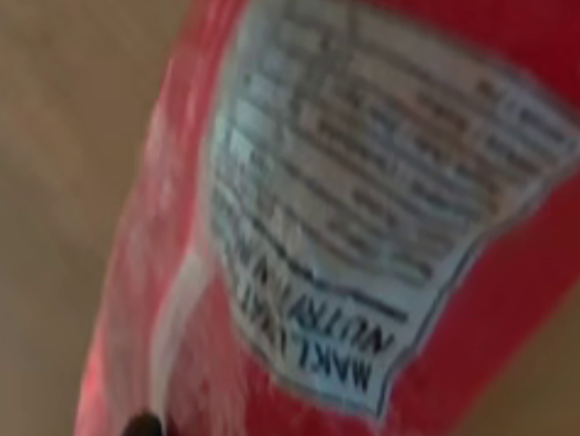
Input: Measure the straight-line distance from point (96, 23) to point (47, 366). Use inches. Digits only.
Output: 6.3
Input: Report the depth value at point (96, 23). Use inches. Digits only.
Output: 14.1
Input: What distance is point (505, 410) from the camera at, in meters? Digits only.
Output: 0.477
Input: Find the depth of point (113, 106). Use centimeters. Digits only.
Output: 36.5
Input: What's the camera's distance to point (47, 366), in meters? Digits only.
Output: 0.362
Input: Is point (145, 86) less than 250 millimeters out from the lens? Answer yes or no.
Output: no
